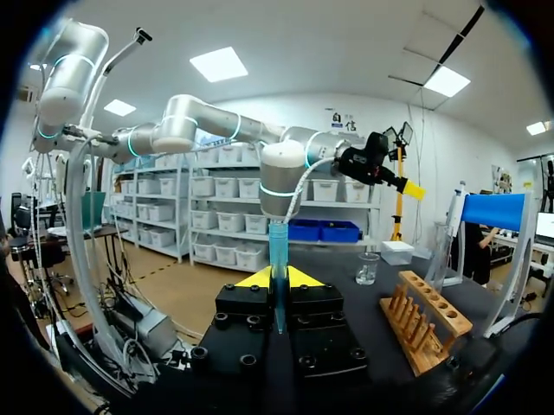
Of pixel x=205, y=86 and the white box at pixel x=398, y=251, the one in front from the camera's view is the white box at pixel x=398, y=251.
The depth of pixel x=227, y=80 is 2.17 m.
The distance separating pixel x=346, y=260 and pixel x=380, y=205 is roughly 1.44 m.
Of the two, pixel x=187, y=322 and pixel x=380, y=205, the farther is pixel x=380, y=205.
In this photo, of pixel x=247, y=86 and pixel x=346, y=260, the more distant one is pixel x=247, y=86.
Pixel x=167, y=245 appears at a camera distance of 2.51 m.
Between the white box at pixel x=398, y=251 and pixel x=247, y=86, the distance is 2.80 m.
